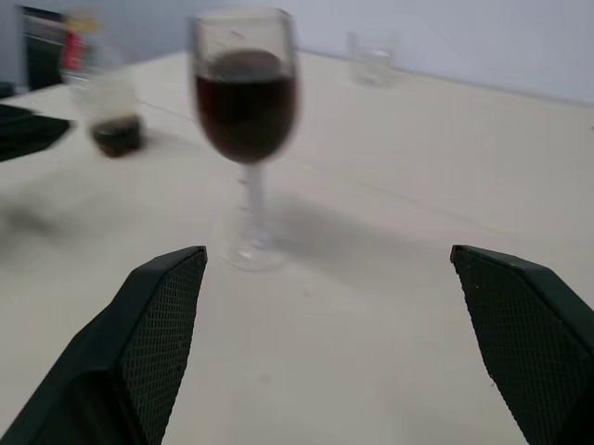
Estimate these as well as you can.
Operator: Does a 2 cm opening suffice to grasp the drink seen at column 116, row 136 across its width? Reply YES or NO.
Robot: NO
